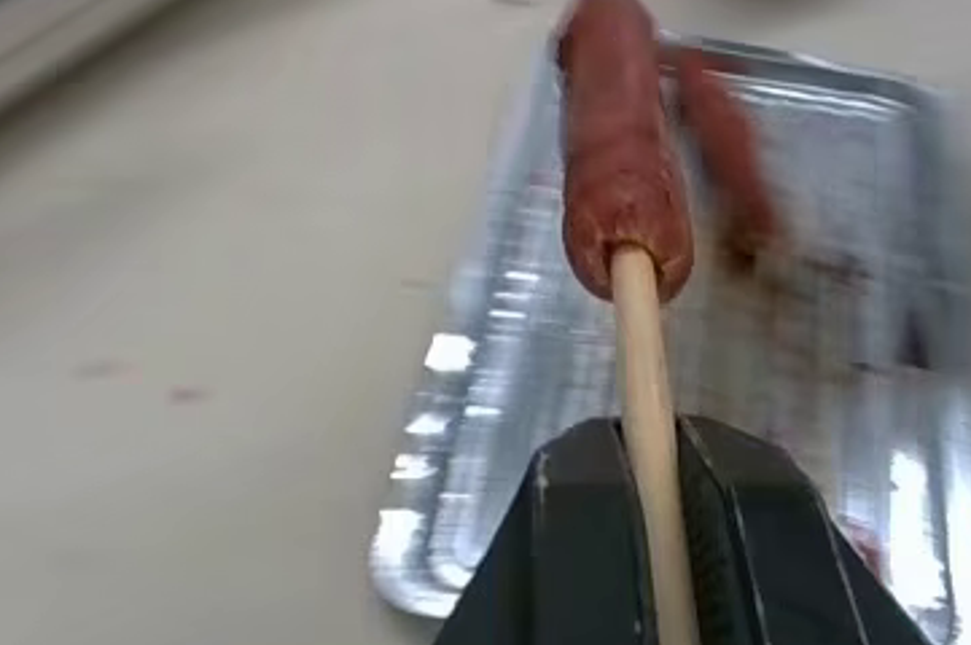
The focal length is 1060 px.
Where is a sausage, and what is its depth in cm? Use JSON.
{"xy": [622, 176], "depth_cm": 13.2}
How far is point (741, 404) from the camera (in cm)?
27.4
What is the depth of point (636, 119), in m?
0.14
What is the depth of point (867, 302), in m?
0.30
